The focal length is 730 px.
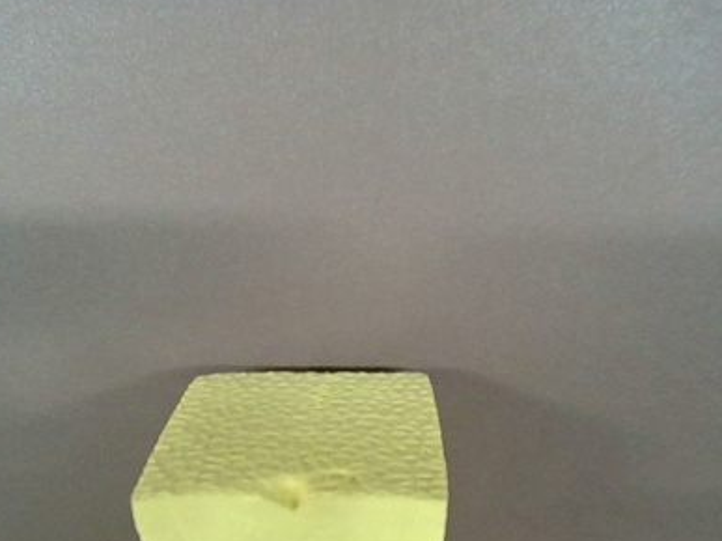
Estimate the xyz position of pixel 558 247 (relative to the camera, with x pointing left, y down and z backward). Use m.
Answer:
(-0.050, -0.006, -0.186)

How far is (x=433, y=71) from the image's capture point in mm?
179

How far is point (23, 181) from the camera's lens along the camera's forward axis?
0.619ft

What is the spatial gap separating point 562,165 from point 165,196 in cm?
10.1

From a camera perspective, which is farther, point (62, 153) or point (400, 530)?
point (62, 153)

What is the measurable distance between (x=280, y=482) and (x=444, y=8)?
116mm

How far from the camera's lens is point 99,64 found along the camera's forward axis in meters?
0.182

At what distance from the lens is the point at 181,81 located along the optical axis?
0.597 feet

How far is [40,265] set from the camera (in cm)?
19.3

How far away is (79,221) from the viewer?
0.623 ft

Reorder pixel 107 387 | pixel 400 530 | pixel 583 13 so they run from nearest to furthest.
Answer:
pixel 400 530 → pixel 583 13 → pixel 107 387

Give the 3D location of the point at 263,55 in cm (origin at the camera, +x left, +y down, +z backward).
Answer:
(2.4, -5.2, -18.0)

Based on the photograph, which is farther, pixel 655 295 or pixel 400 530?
pixel 655 295

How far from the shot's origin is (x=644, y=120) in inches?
7.04

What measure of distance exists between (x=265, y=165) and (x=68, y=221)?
55mm

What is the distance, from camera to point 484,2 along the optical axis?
176mm

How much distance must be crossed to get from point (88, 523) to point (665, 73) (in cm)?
19.7

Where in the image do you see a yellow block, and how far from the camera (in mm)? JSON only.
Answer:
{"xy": [295, 484], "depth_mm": 129}
